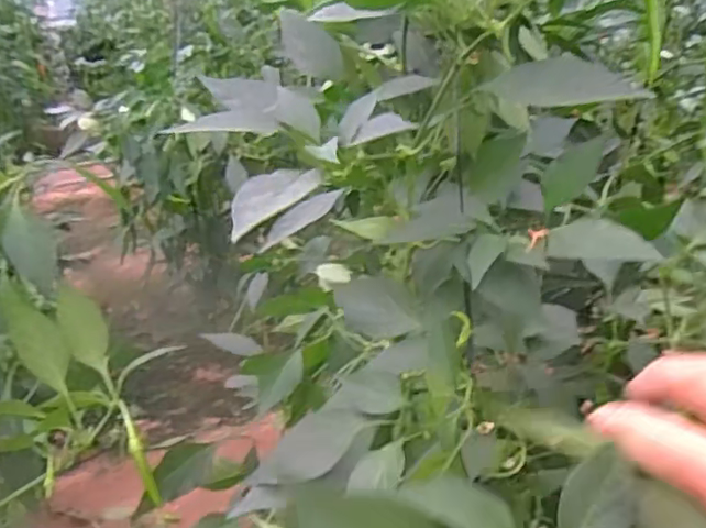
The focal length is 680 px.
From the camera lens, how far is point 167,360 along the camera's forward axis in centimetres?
191.5

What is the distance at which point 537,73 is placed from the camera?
1.351 ft

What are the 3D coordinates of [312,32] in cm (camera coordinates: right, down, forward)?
(-2.8, -15.9, 46.6)

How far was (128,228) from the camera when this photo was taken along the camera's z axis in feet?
5.618

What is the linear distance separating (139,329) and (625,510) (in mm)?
2075

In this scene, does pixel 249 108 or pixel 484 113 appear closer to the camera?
pixel 249 108

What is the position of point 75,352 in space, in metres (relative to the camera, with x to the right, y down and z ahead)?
(-0.174, 0.055, 0.423)

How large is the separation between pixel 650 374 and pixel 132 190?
1.521 metres

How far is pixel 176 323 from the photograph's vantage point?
218.9 centimetres

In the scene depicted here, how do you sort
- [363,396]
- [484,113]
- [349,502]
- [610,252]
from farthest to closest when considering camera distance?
[484,113], [363,396], [610,252], [349,502]

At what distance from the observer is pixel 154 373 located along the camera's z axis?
6.235 ft

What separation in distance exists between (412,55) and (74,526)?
1.068 m

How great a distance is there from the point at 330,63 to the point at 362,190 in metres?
0.157

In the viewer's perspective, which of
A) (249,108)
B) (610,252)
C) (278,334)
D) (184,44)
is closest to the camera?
(610,252)

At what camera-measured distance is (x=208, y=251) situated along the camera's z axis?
5.601ft

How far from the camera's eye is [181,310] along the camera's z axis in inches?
85.74

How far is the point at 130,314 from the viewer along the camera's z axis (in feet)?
7.125

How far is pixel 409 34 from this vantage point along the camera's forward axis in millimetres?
610

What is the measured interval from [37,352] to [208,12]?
145.2 centimetres

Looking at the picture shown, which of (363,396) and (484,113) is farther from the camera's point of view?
(484,113)

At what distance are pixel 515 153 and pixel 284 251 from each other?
45.8cm

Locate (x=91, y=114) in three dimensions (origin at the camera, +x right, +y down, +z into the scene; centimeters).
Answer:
(-63.6, -36.3, 164.8)

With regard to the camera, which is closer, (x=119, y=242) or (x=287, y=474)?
(x=287, y=474)
